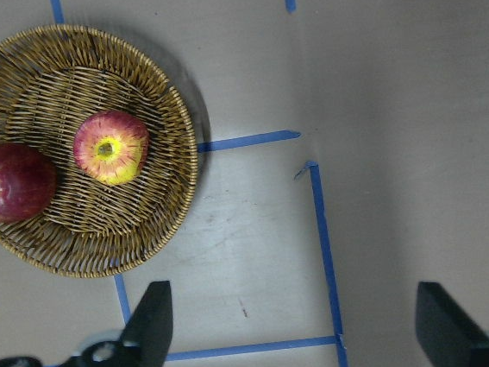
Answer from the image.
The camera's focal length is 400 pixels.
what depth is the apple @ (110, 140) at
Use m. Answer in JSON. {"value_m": 0.366}
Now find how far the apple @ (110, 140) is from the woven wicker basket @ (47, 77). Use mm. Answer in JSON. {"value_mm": 119}
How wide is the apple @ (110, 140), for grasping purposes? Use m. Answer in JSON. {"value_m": 0.064}
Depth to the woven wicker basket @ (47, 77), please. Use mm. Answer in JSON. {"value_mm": 416}
